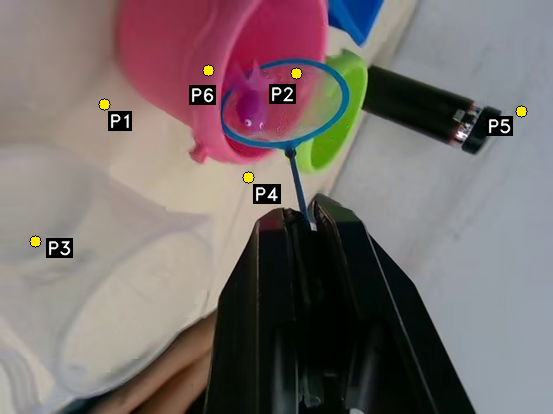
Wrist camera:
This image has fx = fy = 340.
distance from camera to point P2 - 0.187 metres
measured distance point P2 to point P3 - 0.171 metres
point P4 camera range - 0.399 metres
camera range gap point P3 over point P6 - 0.047 metres
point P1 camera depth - 0.194 metres
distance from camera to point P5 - 0.628 metres
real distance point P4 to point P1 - 0.217 metres
